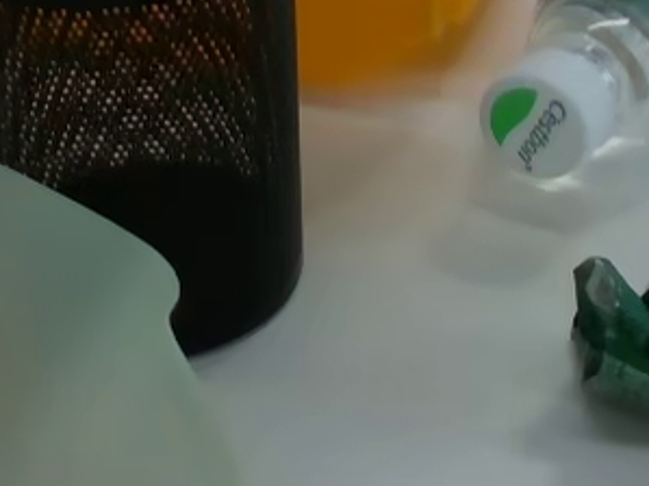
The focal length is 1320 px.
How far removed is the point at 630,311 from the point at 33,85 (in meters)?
0.14

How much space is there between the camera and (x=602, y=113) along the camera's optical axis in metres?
0.34

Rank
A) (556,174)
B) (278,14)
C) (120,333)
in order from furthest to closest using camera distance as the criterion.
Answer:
(556,174)
(278,14)
(120,333)

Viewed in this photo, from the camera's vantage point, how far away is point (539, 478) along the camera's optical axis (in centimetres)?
28.8

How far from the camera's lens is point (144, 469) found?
9.90 inches

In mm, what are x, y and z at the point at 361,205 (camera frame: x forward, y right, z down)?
(372, 10, -11)

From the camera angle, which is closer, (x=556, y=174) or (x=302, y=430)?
(x=302, y=430)

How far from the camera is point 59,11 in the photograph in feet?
0.87

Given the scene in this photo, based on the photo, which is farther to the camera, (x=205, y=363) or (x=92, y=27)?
(x=205, y=363)

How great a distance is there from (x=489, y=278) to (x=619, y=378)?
6.6cm

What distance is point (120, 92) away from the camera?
0.917 ft

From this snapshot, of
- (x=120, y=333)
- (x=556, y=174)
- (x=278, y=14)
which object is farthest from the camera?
(x=556, y=174)

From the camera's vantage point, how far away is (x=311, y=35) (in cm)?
40.8

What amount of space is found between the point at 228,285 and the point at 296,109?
46mm

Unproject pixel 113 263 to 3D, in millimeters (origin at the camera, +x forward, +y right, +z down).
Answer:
(248, -40, 4)

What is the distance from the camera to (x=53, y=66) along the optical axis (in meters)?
0.28

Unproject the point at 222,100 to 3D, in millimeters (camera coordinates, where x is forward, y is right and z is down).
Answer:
(291, -23, -31)

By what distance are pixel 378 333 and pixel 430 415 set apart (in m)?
0.03

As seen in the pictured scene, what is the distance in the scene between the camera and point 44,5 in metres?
0.26

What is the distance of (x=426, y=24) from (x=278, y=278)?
0.10m

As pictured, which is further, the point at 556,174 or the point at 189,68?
the point at 556,174

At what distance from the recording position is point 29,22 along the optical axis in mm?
268

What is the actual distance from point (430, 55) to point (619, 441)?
0.594 feet
